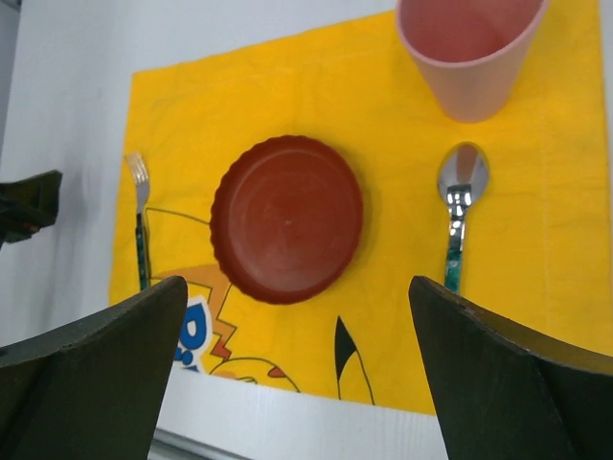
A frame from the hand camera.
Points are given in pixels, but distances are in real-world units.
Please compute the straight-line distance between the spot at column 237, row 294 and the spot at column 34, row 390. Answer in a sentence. The direct distance between the spot at column 237, row 294 and the spot at column 34, row 390 works out to 35.6 centimetres.
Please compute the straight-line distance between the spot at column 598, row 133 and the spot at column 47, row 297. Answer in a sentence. The direct distance between the spot at column 598, row 133 and the spot at column 47, row 297 works out to 70.7 centimetres.
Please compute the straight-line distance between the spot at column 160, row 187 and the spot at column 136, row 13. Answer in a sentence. The direct distance between the spot at column 160, row 187 and the spot at column 136, row 13 works out to 28.2 centimetres.
